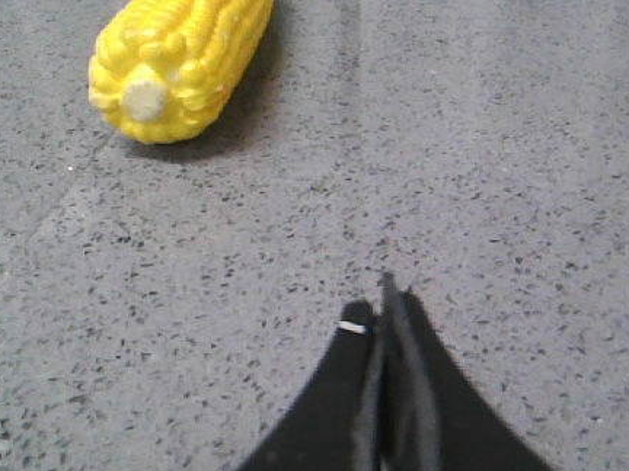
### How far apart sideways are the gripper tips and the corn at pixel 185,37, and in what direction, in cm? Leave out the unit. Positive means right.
-6.7

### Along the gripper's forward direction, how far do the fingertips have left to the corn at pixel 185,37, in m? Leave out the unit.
0.142

